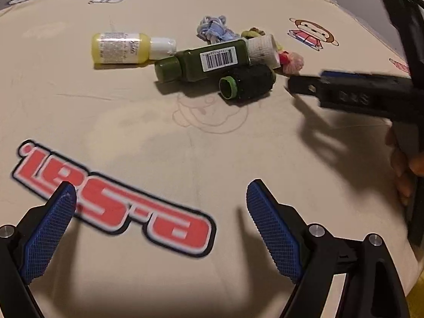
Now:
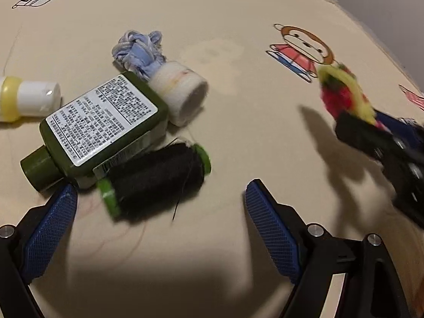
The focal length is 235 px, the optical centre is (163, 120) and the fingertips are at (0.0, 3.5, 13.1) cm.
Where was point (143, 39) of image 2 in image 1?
[217, 20]
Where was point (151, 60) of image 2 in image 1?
[224, 32]
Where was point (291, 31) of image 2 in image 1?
[302, 22]
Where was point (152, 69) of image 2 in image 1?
[226, 37]
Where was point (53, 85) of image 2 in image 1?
[174, 40]
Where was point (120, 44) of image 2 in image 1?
[201, 25]
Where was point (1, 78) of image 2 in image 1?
[136, 33]
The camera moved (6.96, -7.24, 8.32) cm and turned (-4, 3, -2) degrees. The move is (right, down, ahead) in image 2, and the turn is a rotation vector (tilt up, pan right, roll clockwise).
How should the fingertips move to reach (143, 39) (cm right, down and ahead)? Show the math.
Match in image 1: (217, 20)
Lens distortion: too large to triangulate
Depth by eye ≈ 15.9 cm
Right of the camera ≈ -1.4 cm
Down from the camera ≈ -5.7 cm
From the fingertips = (right, down, depth) - fingertips = (-1.4, -5.7, 15.9) - (0.0, 3.5, 13.1) = (-1.4, -9.2, 2.8) cm
Between the fingers? no
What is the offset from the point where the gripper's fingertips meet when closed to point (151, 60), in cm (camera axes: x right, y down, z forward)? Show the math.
Match in image 1: (224, 32)
Lens distortion: too large to triangulate
Depth by eye ≈ 14.9 cm
Right of the camera = (x - centre x) * depth / focal length = (151 - 163) * 14.9 / 235 = -0.8 cm
Down from the camera = (y - centre y) * depth / focal length = (60 - 120) * 14.9 / 235 = -3.8 cm
From the fingertips = (right, down, depth) - fingertips = (-0.8, -3.8, 14.9) - (0.0, 3.5, 13.1) = (-0.8, -7.3, 1.8) cm
Between the fingers? no
